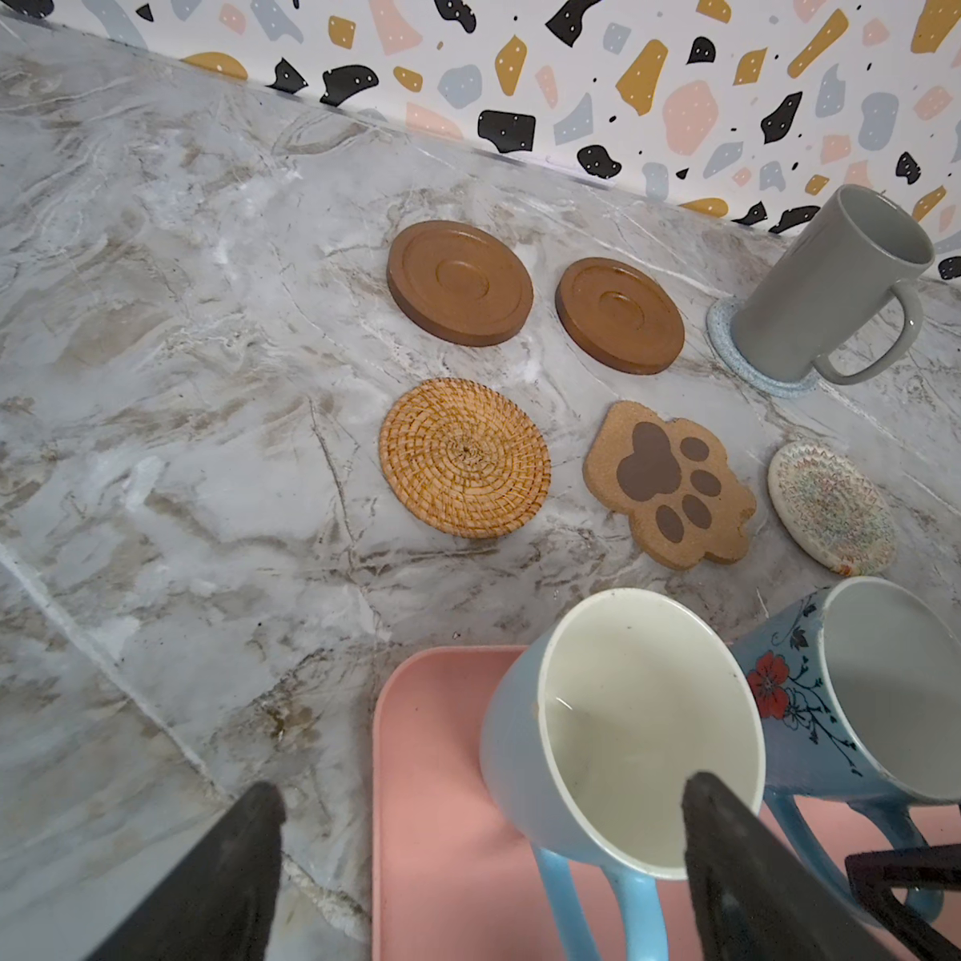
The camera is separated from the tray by 0.223m.
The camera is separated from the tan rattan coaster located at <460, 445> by 0.326m.
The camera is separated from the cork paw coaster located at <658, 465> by 0.365m.
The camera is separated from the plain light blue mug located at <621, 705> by 0.239m.
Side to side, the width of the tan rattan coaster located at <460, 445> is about 0.104m.
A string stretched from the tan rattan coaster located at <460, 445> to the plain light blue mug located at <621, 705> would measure 0.163m.
